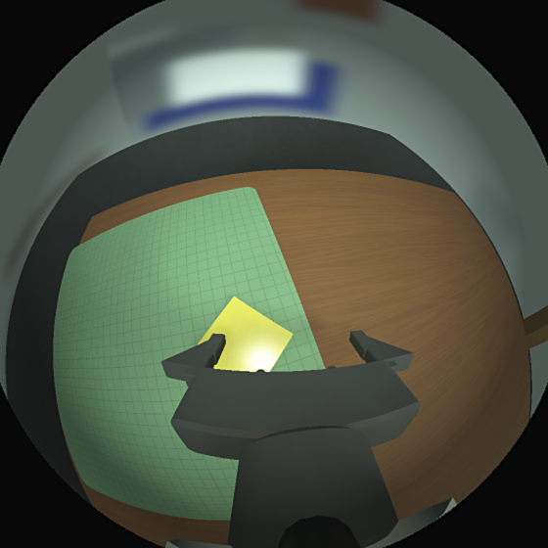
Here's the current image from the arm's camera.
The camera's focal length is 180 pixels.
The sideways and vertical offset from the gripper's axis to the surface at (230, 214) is 2.6 inches left and 4.0 inches up.
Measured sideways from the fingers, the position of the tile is 1.3 inches left.
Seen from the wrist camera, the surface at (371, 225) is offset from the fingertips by 4.8 inches right.
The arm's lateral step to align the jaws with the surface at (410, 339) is 5.2 inches right.
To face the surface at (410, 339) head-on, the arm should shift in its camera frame down.
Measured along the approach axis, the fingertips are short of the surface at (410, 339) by 0.6 inches.
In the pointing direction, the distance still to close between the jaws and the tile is 0.5 inches.
